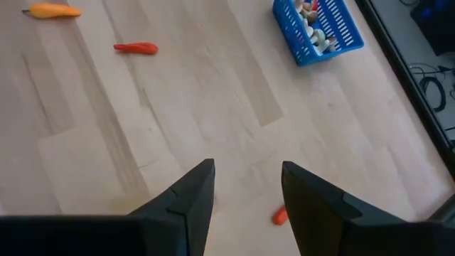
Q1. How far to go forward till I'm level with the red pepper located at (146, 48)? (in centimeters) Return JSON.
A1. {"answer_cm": 25.0}

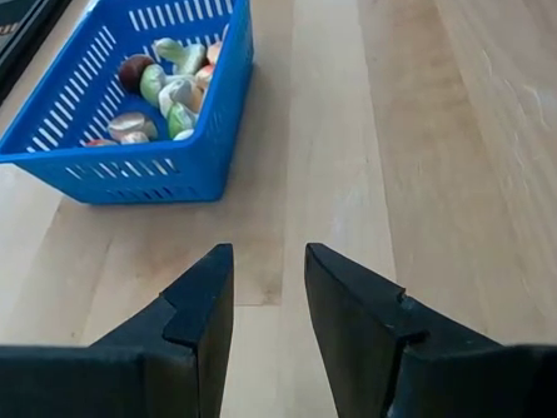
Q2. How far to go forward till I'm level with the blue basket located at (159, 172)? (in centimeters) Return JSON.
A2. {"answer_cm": 8.4}

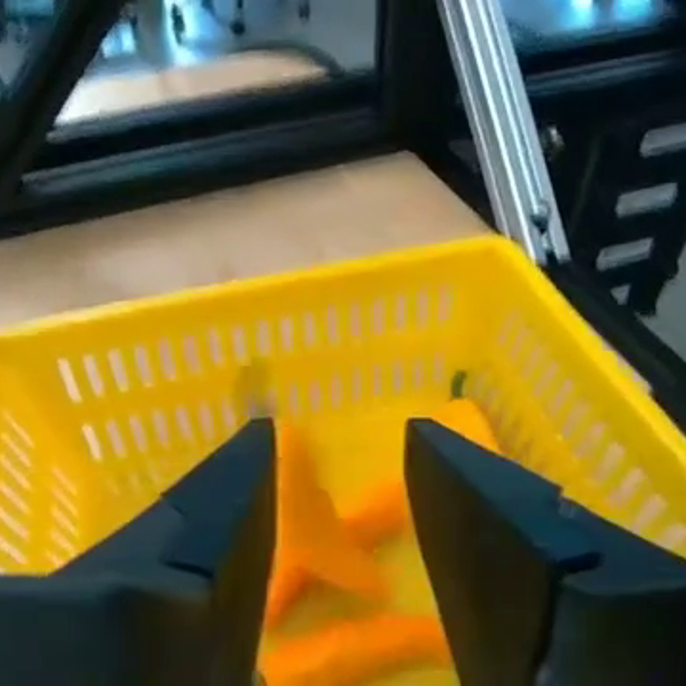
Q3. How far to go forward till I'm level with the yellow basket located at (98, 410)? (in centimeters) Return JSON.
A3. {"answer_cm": 6.6}

